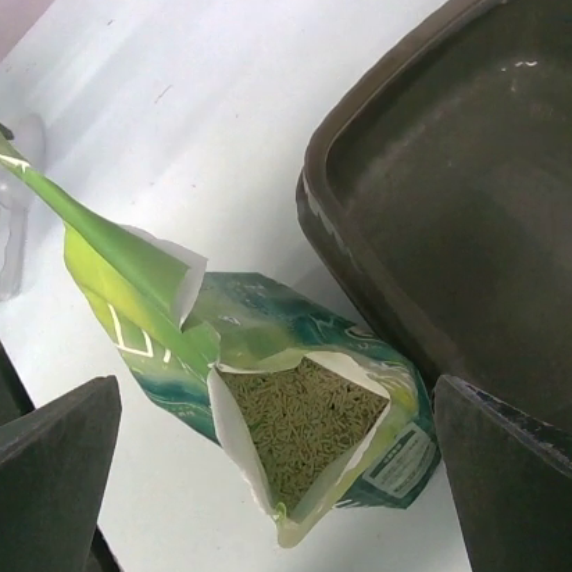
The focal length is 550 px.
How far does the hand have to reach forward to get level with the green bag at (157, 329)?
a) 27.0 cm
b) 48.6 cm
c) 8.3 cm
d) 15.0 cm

c

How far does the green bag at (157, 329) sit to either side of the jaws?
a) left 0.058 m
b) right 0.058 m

a

